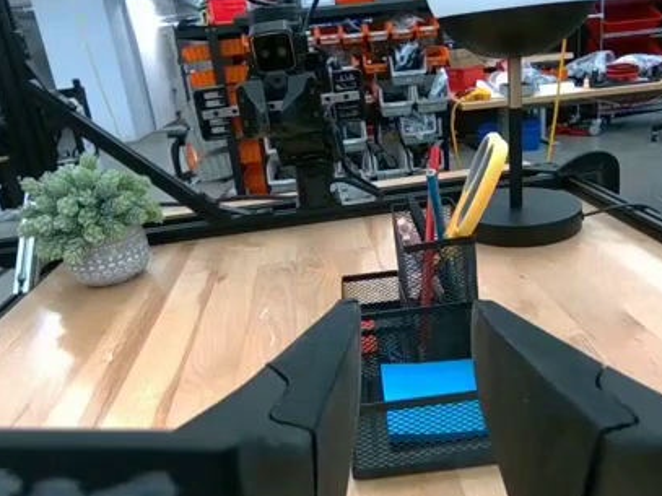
In the gripper frame, the black organizer at [420, 433]'s up/down displacement from the approach line is 175mm down.
The left-right offset of the black organizer at [420, 433] with respect to the end effector is 24mm right.
Along where the gripper points, the separation between its tips and the black organizer at [420, 433] is 164mm.
